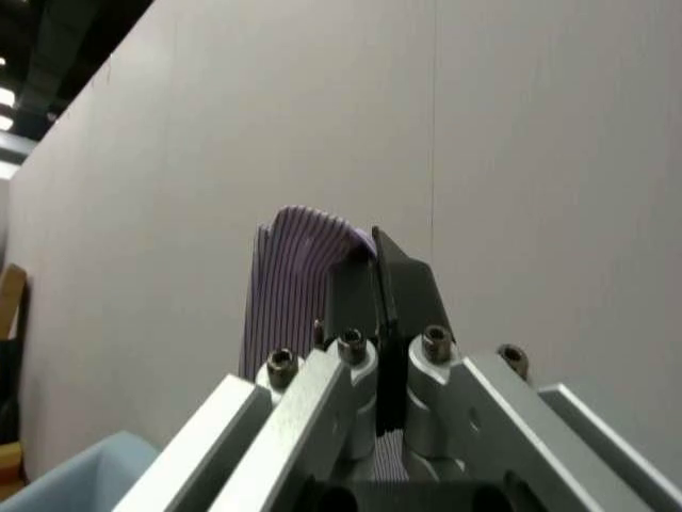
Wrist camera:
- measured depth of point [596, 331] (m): 0.396
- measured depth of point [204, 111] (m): 1.078
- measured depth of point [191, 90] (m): 1.152
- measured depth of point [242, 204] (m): 0.895
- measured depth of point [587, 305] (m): 0.405
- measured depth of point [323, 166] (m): 0.722
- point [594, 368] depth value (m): 0.392
